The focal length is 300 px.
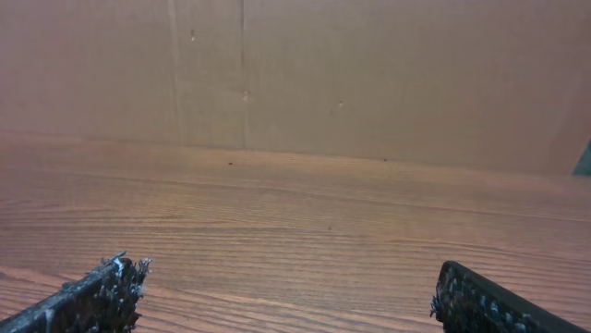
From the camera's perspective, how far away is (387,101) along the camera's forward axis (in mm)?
572

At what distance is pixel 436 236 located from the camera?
399mm

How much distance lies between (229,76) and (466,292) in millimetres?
578

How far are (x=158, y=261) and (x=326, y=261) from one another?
0.639 ft

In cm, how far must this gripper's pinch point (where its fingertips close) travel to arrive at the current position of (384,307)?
24.7

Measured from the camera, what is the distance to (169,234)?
1.268 feet

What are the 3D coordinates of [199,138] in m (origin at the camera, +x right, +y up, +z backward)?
(-0.204, 0.057, -0.651)

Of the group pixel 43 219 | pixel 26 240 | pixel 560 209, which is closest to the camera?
pixel 26 240

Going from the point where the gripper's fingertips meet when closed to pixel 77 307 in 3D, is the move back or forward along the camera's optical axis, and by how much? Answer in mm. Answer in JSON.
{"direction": "back", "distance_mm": 29}

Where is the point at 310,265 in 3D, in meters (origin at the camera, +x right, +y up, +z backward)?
(0.020, -0.116, -0.346)

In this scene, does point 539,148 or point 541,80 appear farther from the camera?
point 539,148

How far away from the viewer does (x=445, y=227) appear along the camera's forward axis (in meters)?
0.416

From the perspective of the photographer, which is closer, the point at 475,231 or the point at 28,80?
the point at 475,231

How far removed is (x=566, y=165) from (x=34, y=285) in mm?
853

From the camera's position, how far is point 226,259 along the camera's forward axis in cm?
35.0

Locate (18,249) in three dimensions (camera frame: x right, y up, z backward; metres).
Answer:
(-0.329, -0.101, -0.355)

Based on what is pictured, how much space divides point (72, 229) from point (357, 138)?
493mm

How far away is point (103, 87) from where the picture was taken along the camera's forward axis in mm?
631

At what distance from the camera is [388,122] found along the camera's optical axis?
1.927 feet

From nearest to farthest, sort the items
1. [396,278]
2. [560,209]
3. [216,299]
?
[216,299], [396,278], [560,209]

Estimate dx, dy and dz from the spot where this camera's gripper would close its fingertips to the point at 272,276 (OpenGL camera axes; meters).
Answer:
(-0.022, -0.088, -0.235)

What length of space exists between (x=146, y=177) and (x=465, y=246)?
0.505 metres

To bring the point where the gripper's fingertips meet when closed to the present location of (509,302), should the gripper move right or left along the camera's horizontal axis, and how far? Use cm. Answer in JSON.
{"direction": "right", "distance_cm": 4.8}

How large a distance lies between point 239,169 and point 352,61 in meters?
0.288

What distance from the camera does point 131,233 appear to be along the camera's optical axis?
1.268 ft

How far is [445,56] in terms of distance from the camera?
52.8cm

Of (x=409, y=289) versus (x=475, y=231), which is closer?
(x=409, y=289)
